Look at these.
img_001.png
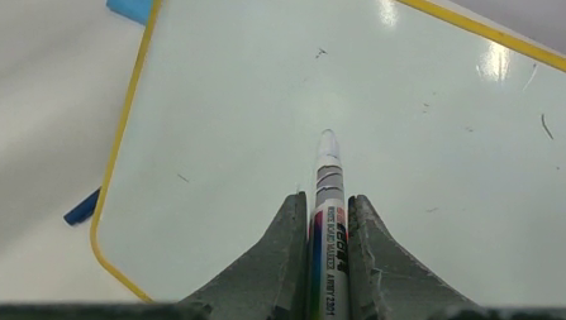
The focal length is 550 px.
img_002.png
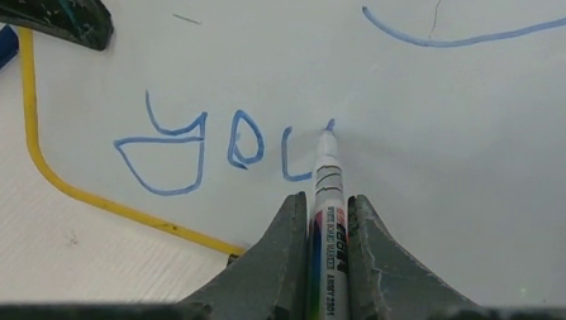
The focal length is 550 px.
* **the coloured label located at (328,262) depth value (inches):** 4
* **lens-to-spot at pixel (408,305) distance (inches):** 3
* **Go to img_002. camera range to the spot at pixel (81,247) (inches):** 12
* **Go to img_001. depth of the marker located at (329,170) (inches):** 7
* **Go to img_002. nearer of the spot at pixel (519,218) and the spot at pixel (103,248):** spot at pixel (519,218)
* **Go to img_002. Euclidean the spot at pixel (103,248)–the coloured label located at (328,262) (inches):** 9
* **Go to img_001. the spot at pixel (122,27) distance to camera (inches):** 26
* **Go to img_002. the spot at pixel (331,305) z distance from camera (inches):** 3
